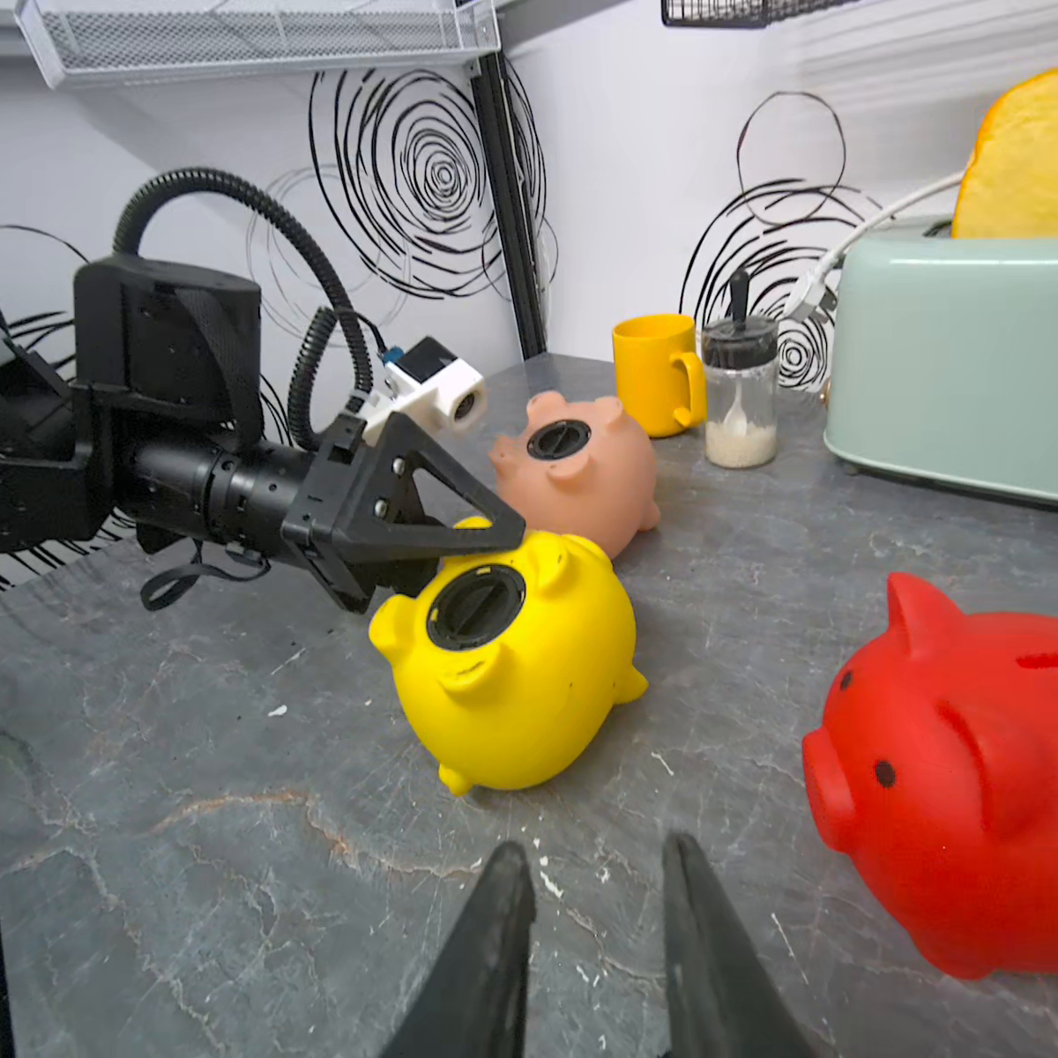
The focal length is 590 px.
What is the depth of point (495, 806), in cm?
28.3
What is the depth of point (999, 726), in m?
0.16
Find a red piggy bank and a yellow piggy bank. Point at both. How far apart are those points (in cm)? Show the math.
Red piggy bank: pixel (1025, 791), depth ≈ 14.9 cm
Yellow piggy bank: pixel (508, 651), depth ≈ 23.3 cm
Gap in the image plane ≈ 14.4 cm
Depth gap = 23.3 − 14.9 = 8.4 cm
Total distance = √(gap in the image plane² + depth gap²) = √(14.4² + 8.4²) = 16.7 cm
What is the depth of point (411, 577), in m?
0.31
